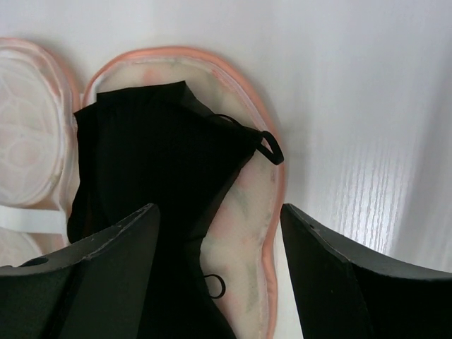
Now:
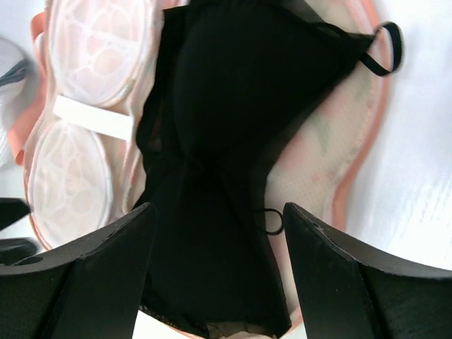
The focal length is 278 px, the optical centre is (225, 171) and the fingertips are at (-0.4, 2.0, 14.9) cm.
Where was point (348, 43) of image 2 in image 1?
[244, 134]
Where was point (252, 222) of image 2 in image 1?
[196, 289]
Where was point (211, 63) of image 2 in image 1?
[131, 158]
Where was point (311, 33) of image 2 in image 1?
[211, 126]
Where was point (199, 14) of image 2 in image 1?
[108, 114]
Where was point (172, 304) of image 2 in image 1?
out of view
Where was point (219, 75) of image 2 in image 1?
[142, 167]
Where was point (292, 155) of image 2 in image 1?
[221, 223]
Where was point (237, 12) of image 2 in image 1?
[144, 111]
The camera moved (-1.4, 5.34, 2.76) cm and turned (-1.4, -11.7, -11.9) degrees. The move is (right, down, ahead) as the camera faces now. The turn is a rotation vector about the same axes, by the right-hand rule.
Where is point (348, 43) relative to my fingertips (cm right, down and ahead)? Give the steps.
In image 1: (244, 134)
Lens distortion: small
With the camera's turn undone = (244, 134) rotated by (1.4, 11.7, 11.9) degrees = (311, 136)
Disparity in y = 136 − 43 = 93 px
Pixels from centre = 136 − 171 = -35 px
Depth = (focal length × move down − pixels from centre × move ahead) / disparity = (278 × 5.34 − (-35) × 2.76) / 93 = (1484.52 − (-96.6)) / 93 = 1581.12 / 93 = 17.0 cm
Right of the camera ≈ 7.6 cm
Down from the camera ≈ -8.0 cm
From the fingertips = (right, down, depth) − fingertips = (7.6, -8.0, 17.0) − (-0.4, 2.0, 14.9) = (8.0, -10.0, 2.1) cm
Is that point where the fingertips would close? no
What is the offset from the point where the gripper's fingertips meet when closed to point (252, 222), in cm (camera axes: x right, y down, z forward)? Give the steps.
In image 1: (196, 289)
Lens distortion: small
With the camera's turn undone = (196, 289) rotated by (1.4, 11.7, 11.9) degrees = (230, 278)
Disparity in y = 278 − 222 = 56 px
Pixels from centre = 278 − 171 = 107 px
Depth = (focal length × move down − pixels from centre × move ahead) / disparity = (278 × 5.34 − 107 × 2.76) / 56 = (1484.52 − 295.32) / 56 = 1189.2 / 56 = 21.2 cm
Right of the camera = (x − centre x) × depth / focal length = (252 − 225) × 21.2 / 278 = 2.1 cm
Down from the camera = (y − centre y) × depth / focal length = (222 − 171) × 21.2 / 278 = 3.9 cm
From the fingertips = (right, down, depth) − fingertips = (2.1, 3.9, 21.2) − (-0.4, 2.0, 14.9) = (2.5, 1.9, 6.3) cm
Is that point where the fingertips would close? no
